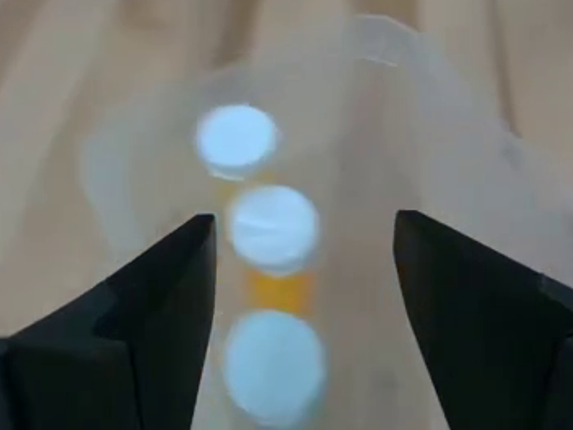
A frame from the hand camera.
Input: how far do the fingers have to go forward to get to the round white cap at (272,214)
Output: 4 cm
